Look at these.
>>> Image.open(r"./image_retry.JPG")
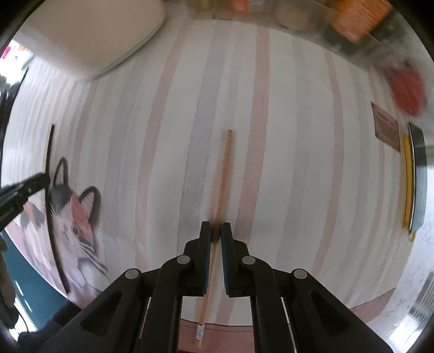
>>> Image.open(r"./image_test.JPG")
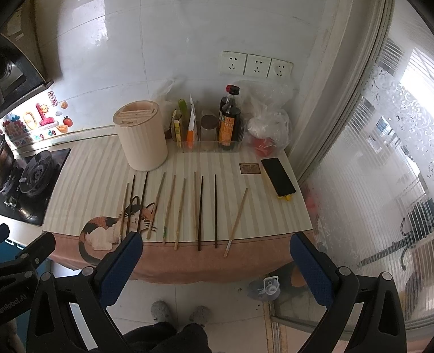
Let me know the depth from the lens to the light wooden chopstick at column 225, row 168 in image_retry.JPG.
Along the camera's viewing axis, the light wooden chopstick at column 225, row 168 in image_retry.JPG is 122mm out.
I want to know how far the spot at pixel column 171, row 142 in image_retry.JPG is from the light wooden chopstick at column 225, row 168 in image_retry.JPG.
The distance separating the spot at pixel column 171, row 142 in image_retry.JPG and the light wooden chopstick at column 225, row 168 in image_retry.JPG is roughly 46mm.
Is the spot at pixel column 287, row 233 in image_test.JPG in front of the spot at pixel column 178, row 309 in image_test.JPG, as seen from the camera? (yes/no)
yes
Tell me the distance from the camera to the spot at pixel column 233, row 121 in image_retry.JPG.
The camera sees the spot at pixel column 233, row 121 in image_retry.JPG at a depth of 121mm.
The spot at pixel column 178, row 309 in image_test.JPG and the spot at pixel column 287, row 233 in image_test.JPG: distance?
Measured in 3D, the distance from the spot at pixel column 178, row 309 in image_test.JPG to the spot at pixel column 287, row 233 in image_test.JPG is 910mm.
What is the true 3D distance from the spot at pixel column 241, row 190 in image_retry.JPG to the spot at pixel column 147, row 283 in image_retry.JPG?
As the crow flies, the spot at pixel column 241, row 190 in image_retry.JPG to the spot at pixel column 147, row 283 in image_retry.JPG is 89mm.
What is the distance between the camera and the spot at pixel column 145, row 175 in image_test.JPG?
Seen from the camera, the spot at pixel column 145, row 175 in image_test.JPG lies at a depth of 567mm.
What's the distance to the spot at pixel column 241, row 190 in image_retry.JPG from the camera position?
Looking through the camera, the spot at pixel column 241, row 190 in image_retry.JPG is about 123mm away.
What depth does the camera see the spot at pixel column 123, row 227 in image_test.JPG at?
The z-distance from the camera to the spot at pixel column 123, row 227 in image_test.JPG is 450mm.
